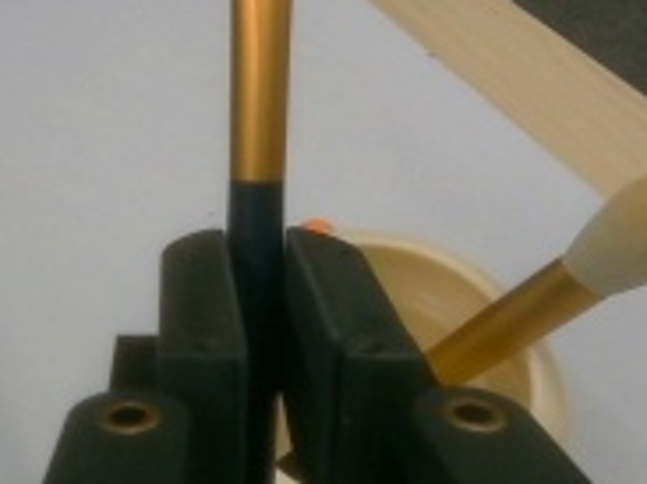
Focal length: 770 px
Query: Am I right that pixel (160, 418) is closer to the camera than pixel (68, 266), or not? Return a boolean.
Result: true
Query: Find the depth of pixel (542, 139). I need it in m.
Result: 0.438 m
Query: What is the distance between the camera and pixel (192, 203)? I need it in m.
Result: 0.360 m
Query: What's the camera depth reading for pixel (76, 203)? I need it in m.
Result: 0.353 m
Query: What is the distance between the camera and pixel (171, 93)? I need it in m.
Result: 0.405 m
